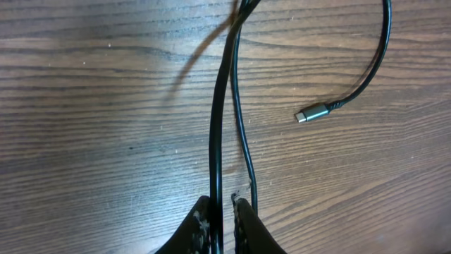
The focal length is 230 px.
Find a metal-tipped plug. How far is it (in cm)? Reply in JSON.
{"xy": [317, 110], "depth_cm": 20.9}
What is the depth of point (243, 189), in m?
0.214
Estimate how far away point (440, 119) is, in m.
0.275
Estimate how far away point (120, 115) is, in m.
0.161
